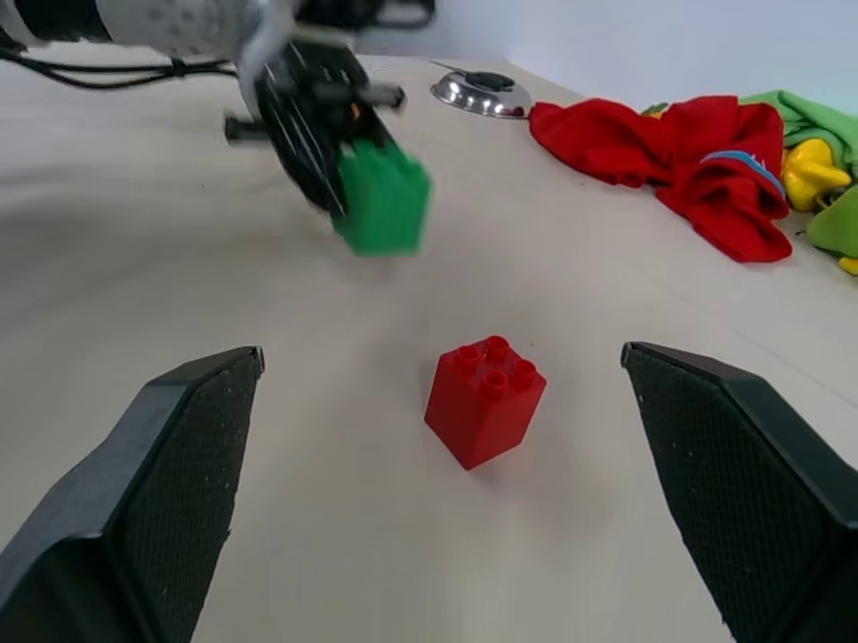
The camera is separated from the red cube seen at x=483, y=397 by 7.7 inches.
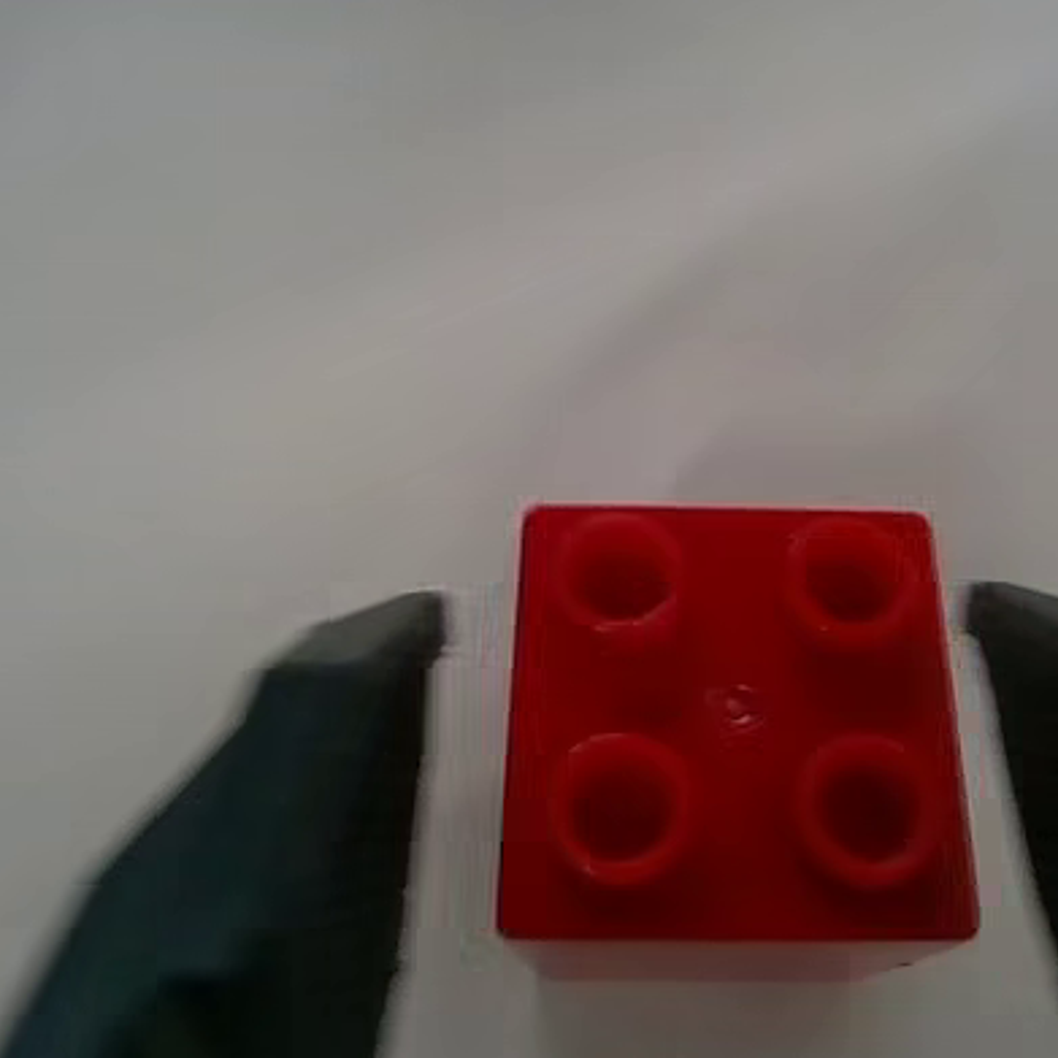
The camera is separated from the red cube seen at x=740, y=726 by 3.4 inches.
